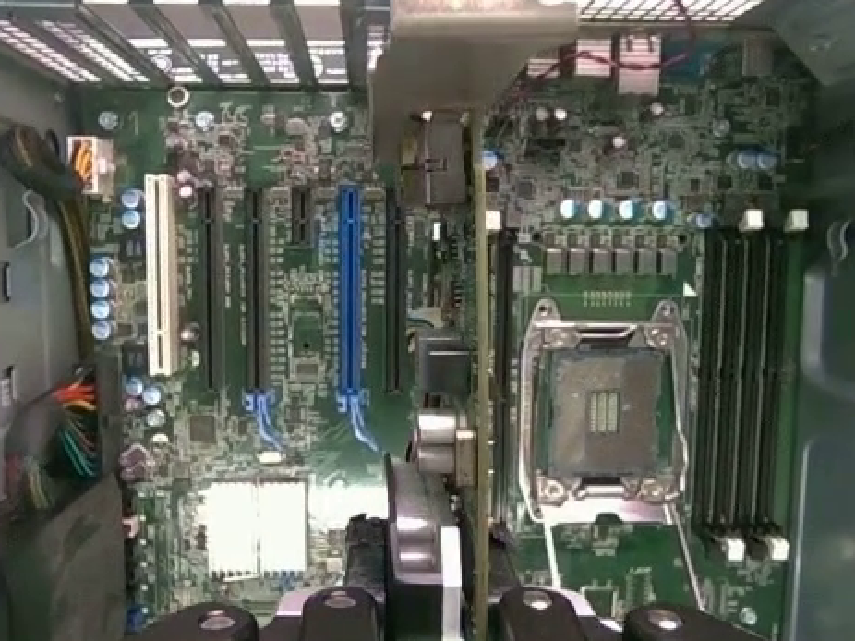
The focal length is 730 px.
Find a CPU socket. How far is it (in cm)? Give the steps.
Location: (601, 420)
Edges: (601, 517), (604, 323)
Size in pixels = √((604 − 601)² + (517 − 323)²) = 194 px
Actual size ≈ 8.7 cm
Depth = focal length × actual size / size in pixels = 730 × 8.7 / 194 = 32.7 cm
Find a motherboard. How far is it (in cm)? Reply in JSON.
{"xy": [268, 290], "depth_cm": 32.3}
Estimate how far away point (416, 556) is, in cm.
11.9
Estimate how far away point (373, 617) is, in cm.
10.3
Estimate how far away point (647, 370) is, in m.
0.329
